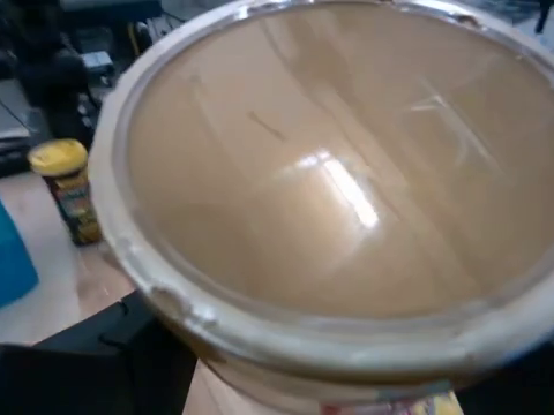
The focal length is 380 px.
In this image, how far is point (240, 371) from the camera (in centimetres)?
5.8

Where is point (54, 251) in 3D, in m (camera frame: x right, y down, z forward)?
(-0.245, 0.049, 0.416)

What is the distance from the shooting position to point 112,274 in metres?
0.384

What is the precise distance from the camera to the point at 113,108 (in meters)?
0.080

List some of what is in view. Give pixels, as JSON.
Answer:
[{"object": "small round jar", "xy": [362, 196]}]

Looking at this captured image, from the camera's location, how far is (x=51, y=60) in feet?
1.615

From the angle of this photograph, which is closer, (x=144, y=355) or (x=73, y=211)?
(x=144, y=355)

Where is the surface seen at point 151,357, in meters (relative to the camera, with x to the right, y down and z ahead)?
(-0.022, 0.027, 0.066)

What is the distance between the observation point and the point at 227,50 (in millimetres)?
99

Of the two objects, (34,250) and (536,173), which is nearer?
(536,173)

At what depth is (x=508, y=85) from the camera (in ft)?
0.287

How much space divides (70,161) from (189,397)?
0.809 feet

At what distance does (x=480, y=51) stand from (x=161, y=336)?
0.099 meters

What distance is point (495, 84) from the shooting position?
0.089 metres

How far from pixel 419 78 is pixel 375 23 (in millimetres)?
21

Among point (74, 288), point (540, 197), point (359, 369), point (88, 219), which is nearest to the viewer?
point (359, 369)

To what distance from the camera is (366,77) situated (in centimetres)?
9.8
